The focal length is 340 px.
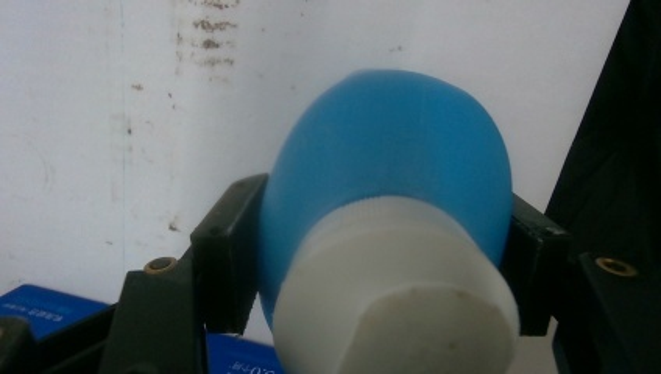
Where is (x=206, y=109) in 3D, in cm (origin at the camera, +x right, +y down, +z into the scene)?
(-8.4, -5.3, 22.9)

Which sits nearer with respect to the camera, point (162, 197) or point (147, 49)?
point (147, 49)

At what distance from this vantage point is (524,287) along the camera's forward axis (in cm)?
7.7

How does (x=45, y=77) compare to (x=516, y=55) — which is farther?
(x=45, y=77)

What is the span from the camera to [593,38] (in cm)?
19.7

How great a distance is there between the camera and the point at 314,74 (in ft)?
0.710

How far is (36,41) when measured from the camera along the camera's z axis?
0.226m

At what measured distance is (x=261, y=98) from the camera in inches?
8.81

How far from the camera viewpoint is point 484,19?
0.199m

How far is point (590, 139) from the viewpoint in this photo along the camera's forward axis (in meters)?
0.376

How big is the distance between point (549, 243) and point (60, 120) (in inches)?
11.85

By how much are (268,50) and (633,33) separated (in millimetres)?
325

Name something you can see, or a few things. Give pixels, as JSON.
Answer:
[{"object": "white cap", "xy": [398, 312]}]

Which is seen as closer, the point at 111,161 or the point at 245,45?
the point at 245,45

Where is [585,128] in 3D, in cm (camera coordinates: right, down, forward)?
(29.2, -6.8, 38.6)

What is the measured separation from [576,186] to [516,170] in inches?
7.62

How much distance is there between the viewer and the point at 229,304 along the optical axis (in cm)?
7.6

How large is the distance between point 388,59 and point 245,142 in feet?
0.358
